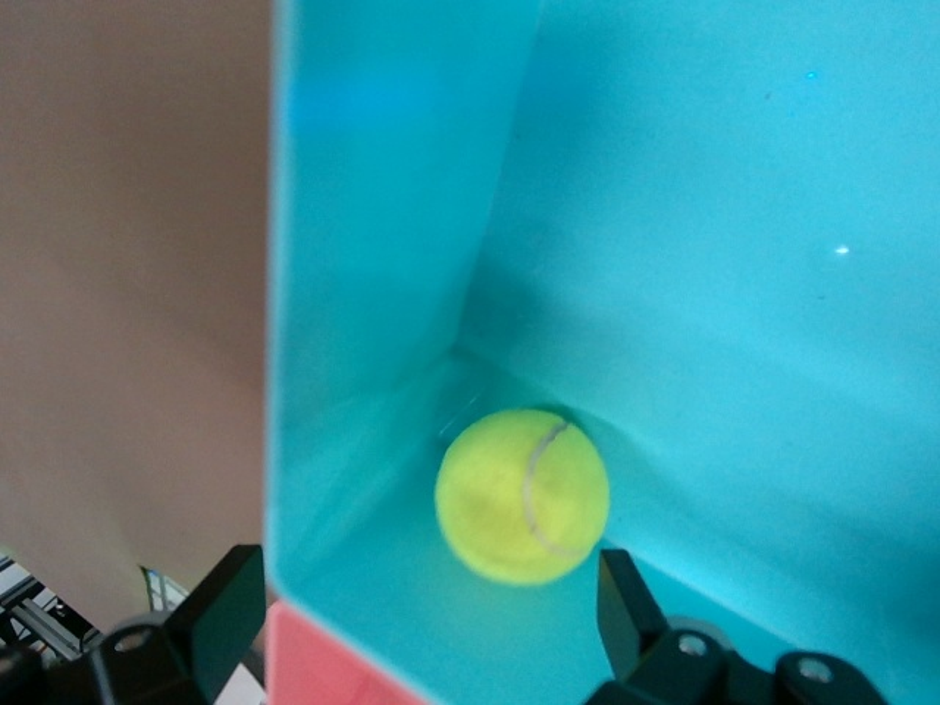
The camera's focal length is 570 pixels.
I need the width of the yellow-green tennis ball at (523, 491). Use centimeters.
6cm

